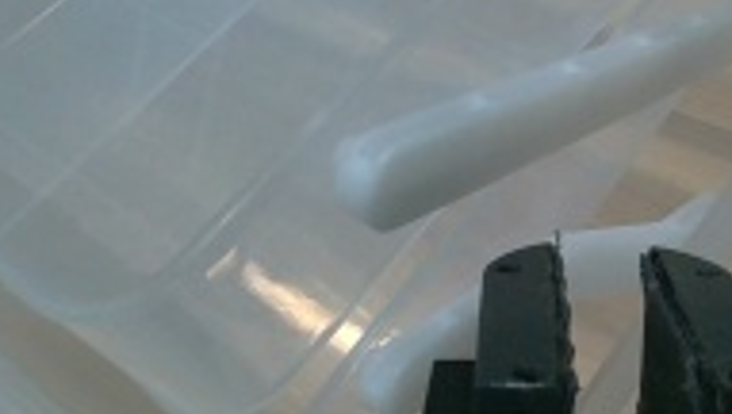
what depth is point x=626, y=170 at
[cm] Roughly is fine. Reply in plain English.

From the lens, point x=626, y=170 is about 25 cm away.

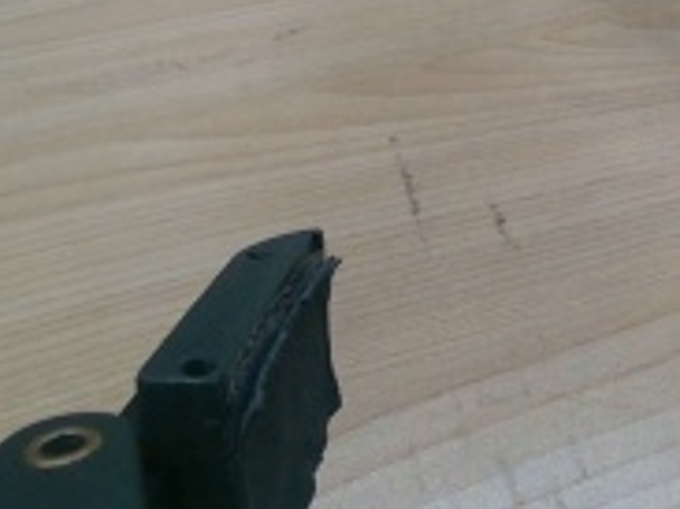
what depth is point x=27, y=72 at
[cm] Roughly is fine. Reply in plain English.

From the lens, point x=27, y=72 is about 27 cm away.

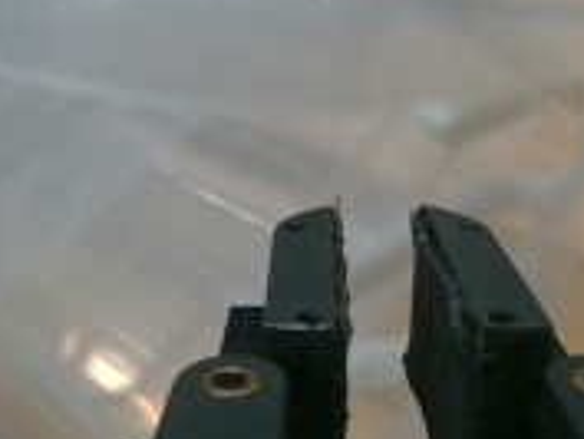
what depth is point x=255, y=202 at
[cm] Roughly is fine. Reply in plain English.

From the lens, point x=255, y=202 is about 34 cm away.

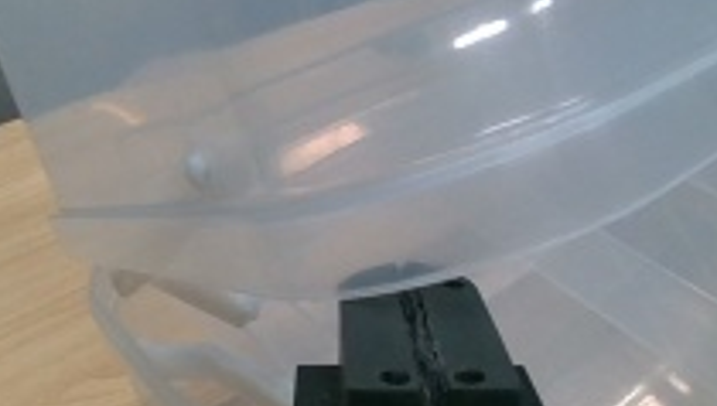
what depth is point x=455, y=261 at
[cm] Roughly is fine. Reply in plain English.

From the lens, point x=455, y=261 is about 11 cm away.

